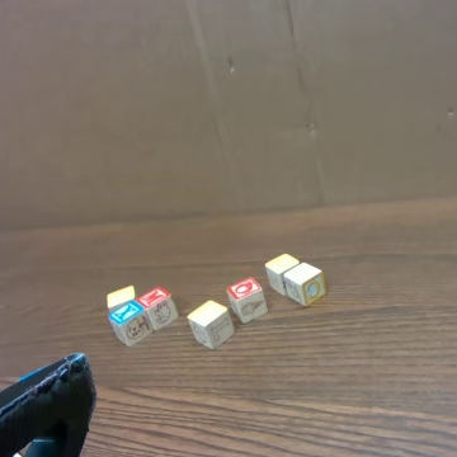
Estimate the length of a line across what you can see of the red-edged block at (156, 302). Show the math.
True size ≈ 4.2 cm
Edges: (149, 290), (169, 323)
Size in pixels = √((169 − 149)² + (323 − 290)²) = 39 px
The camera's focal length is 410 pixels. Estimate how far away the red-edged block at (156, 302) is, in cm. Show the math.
Distance from the camera = focal length × true size ÷ size in pixels = 410 × 4.2 ÷ 39 = 44.2 cm
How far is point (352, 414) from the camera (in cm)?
30.0
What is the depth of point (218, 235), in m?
0.637
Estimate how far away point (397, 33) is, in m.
0.517
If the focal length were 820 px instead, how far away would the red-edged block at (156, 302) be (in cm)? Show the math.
Distance from the camera = focal length × true size ÷ size in pixels = 820 × 4.2 ÷ 39 = 88.3 cm
